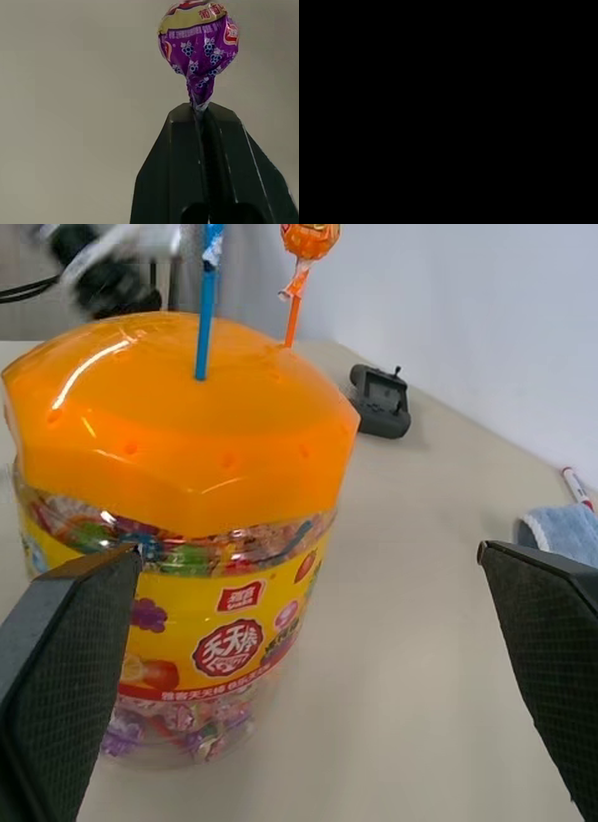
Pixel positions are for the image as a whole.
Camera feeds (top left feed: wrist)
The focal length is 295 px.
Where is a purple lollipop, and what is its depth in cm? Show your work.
Location: (199, 43)
Endpoints: (172, 67), (237, 28)
Size in the image = √((237 - 172)² + (67 - 28)²) = 76 px
Actual size ≈ 2.3 cm
Distance = focal length · actual size / size in the image = 295 · 2.3 / 76 = 8.9 cm
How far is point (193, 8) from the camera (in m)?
0.091
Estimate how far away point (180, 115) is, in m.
0.085
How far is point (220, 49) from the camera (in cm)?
8.8
